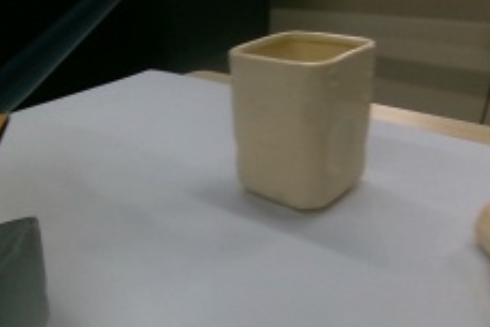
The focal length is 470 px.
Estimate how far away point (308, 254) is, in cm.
29.7
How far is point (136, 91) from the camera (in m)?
0.627
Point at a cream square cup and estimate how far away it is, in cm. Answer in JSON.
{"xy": [301, 72], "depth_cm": 28.2}
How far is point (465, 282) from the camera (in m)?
0.264
